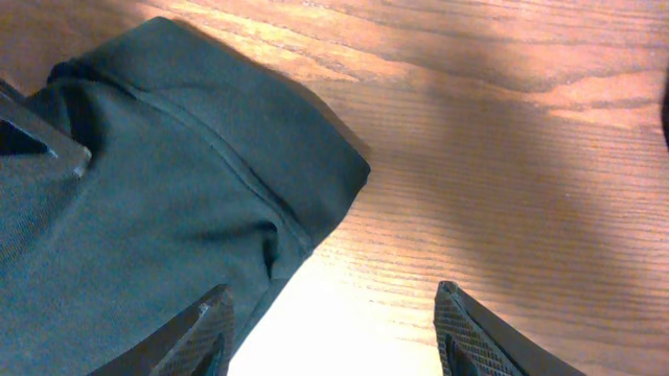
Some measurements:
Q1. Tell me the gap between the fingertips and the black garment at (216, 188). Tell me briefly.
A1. My estimate: 5.7 in.

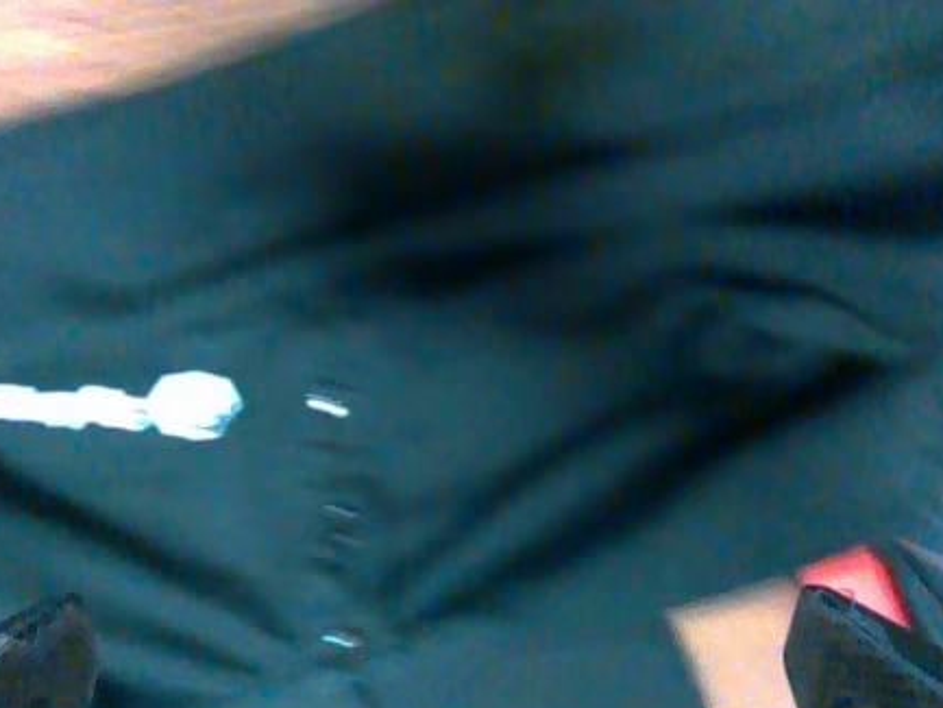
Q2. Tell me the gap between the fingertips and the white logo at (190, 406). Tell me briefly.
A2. My estimate: 6.9 in.

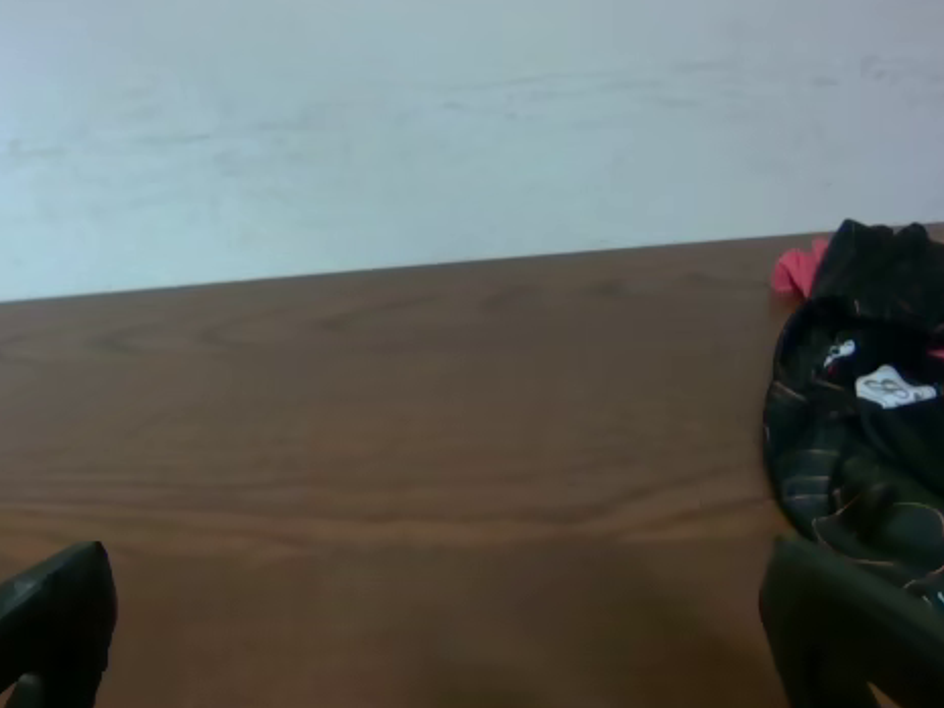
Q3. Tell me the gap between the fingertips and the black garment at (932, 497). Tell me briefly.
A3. My estimate: 11.2 in.

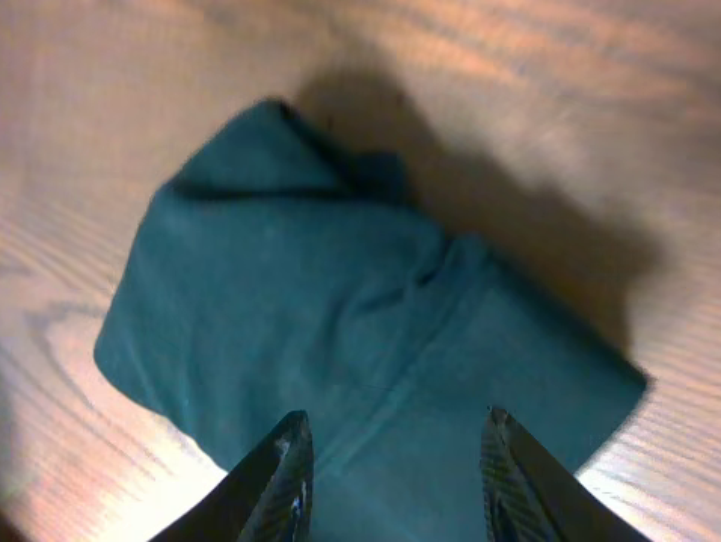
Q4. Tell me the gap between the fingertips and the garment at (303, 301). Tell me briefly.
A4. My estimate: 4.5 in.

